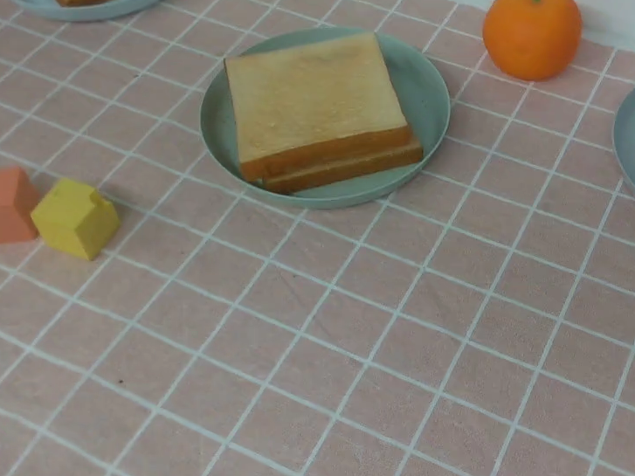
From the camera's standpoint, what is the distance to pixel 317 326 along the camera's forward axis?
508 millimetres

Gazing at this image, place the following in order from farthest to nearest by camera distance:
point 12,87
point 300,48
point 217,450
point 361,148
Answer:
point 12,87
point 300,48
point 361,148
point 217,450

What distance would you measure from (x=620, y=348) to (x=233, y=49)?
410 mm

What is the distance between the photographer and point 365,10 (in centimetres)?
71.5

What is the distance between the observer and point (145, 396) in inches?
19.32

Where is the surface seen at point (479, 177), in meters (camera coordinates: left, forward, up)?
(-0.119, 0.575, 0.045)

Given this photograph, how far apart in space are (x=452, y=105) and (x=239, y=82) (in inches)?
6.58

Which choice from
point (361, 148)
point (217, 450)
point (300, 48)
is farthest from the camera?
point (300, 48)

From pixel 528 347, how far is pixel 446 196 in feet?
0.448

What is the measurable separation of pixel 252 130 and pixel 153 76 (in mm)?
165

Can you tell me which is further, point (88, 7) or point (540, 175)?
point (88, 7)

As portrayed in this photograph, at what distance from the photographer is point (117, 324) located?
1.728ft

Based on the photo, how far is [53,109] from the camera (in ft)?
2.191

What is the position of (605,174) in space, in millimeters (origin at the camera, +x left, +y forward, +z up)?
(-212, 565, 47)

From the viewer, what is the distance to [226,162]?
60.1 centimetres

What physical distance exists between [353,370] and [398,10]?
36.5 cm

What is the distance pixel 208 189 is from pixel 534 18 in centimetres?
27.9

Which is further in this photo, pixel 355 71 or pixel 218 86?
pixel 218 86

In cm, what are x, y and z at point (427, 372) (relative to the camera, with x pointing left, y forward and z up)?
(-6.7, 47.8, -8.2)

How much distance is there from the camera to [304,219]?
568mm

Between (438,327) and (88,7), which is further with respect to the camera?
(88,7)

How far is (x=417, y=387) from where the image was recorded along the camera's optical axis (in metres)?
0.473

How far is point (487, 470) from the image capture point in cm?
43.4
